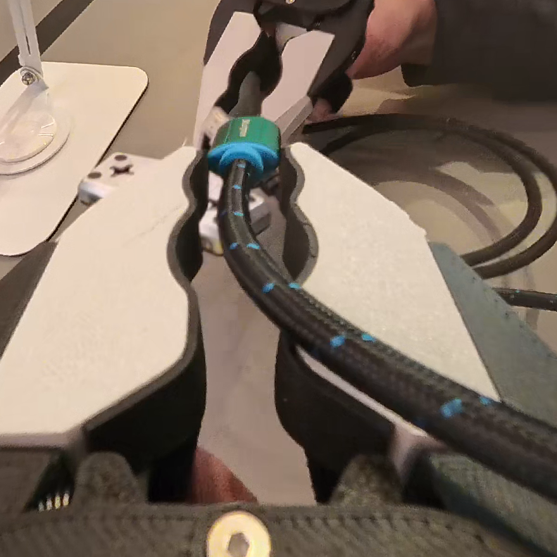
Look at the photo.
[request] Between the point at <62, 60> and the point at <520, 80>, which is nearer the lens?
[reply] The point at <520, 80>.
[request] Which one's further back, the point at <269, 478> or the point at <514, 357>?
[reply] The point at <269, 478>.
[request] Is the point at <142, 224> more remote from the camera than the point at <524, 62>? Return a boolean.
[reply] False
[request] So how far away from us is the point at <110, 47> in this picture?
[reply] 0.505 meters.
[request] Judging from the image, how far is the point at <514, 357> from the point at <524, 62>?
[reply] 0.344 meters.
